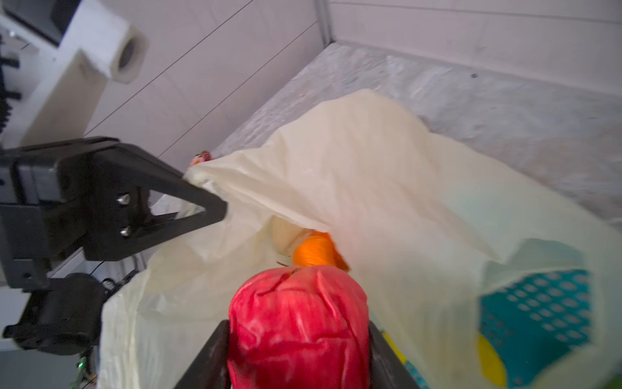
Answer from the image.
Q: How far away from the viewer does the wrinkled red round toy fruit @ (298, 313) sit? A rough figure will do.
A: I'd say 7cm.
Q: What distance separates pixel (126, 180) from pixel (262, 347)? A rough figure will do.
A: Around 12cm.
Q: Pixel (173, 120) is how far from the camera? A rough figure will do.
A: 56cm, roughly.
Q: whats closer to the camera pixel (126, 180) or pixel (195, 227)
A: pixel (126, 180)
